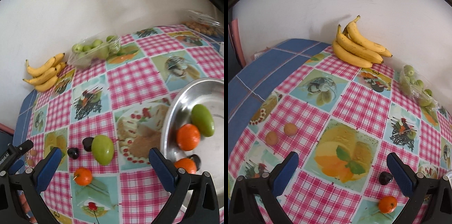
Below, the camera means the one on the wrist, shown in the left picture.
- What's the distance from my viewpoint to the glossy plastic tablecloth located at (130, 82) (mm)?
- 236 mm
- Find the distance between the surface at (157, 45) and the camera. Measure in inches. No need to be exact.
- 10 in
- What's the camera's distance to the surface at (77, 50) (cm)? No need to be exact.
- 33 cm
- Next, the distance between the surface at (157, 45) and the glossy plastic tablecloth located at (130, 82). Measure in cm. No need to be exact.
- 17 cm
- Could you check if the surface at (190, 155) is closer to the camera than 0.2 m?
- yes
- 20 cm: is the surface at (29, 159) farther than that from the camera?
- yes
